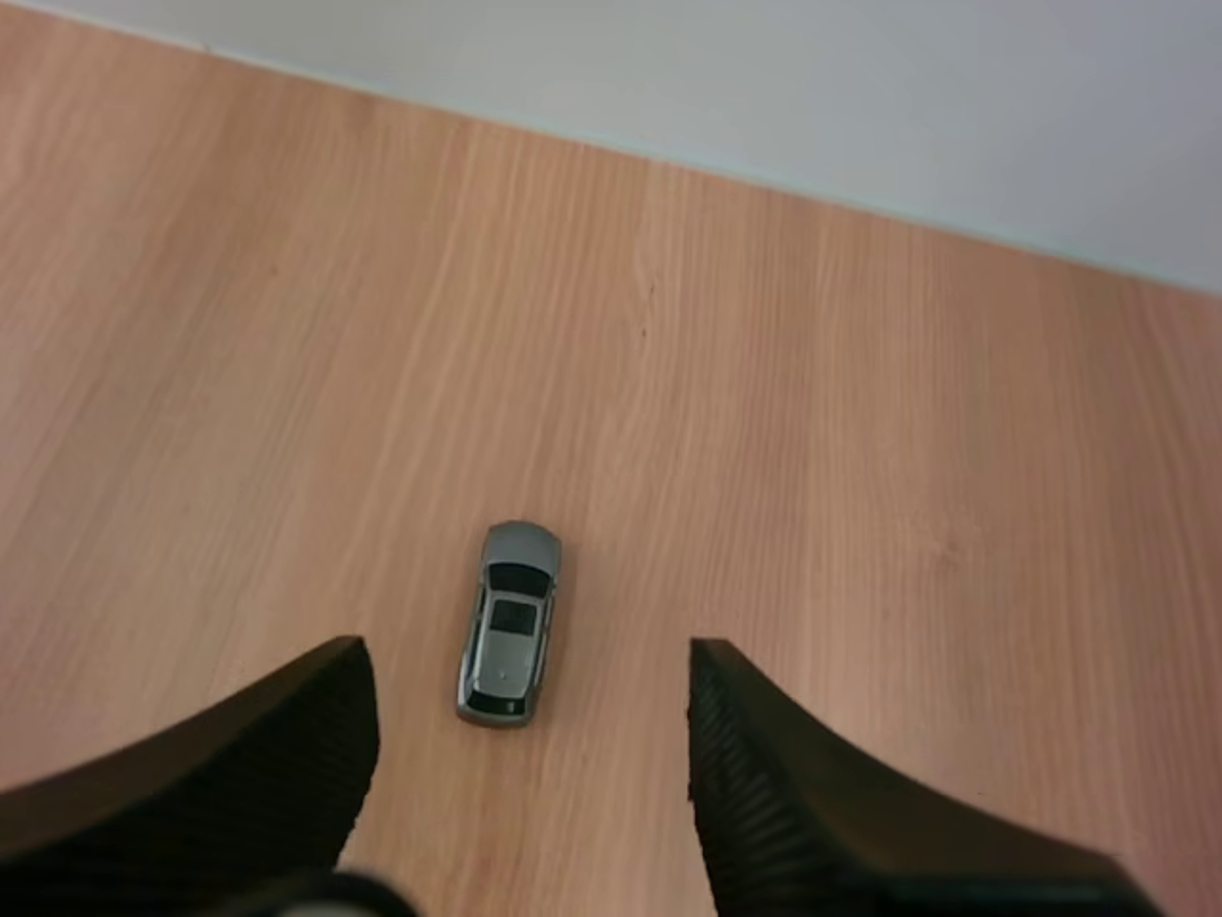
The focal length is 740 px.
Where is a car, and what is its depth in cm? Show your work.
Position in the image: (520, 564)
Edge pixels: (492, 724), (529, 521)
Apparent size = √((529 - 492)² + (724 - 521)²) = 206 px
Actual size ≈ 6.6 cm
Distance from the camera = focal length × actual size / apparent size = 740 × 6.6 / 206 = 23.7 cm
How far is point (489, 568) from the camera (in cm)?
23.9
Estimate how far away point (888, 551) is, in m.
0.282
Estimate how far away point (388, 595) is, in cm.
24.7
